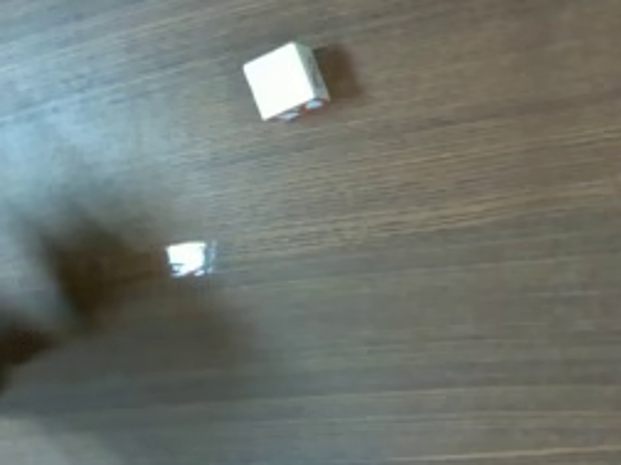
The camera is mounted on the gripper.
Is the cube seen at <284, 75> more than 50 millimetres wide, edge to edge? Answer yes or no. No
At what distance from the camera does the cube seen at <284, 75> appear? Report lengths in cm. The depth is 40.4 centimetres.
